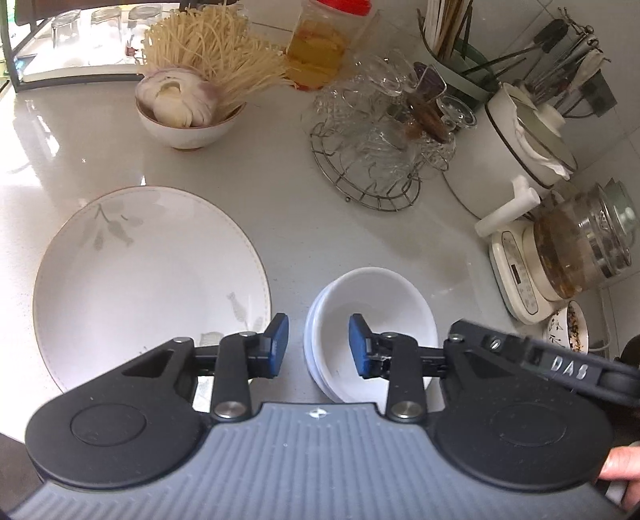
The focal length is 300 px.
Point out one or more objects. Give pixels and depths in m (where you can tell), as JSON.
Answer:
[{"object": "white pot", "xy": [520, 160], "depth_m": 0.331}, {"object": "small patterned bowl", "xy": [568, 332]}, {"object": "white bowl", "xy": [380, 304]}, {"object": "pale blue bowl", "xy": [309, 356]}, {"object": "large white plate", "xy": [152, 280], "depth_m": 0.219}, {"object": "red-lidded jar", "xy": [324, 40], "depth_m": 0.349}]

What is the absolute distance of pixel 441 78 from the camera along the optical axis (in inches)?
13.13

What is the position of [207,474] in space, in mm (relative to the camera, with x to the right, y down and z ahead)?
(-20, 39, 40)

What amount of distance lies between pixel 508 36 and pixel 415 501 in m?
0.65

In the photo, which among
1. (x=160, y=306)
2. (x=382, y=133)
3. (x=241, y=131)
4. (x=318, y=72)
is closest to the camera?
(x=160, y=306)

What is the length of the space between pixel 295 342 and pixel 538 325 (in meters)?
0.44

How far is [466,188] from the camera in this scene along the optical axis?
421 millimetres

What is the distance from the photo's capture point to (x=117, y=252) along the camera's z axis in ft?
0.67

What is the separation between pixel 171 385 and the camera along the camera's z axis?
0.07 meters

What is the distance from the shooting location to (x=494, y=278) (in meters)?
0.41

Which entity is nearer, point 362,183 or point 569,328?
point 362,183

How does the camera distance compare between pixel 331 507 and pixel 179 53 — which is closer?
pixel 331 507

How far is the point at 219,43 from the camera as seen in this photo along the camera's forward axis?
23.4 centimetres

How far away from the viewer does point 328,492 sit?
0.125 feet

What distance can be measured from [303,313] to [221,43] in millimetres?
279

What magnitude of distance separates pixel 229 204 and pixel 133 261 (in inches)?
4.50

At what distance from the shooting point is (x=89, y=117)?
0.845ft

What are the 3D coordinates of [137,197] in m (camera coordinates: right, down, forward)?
(-0.144, -0.043, 0.204)
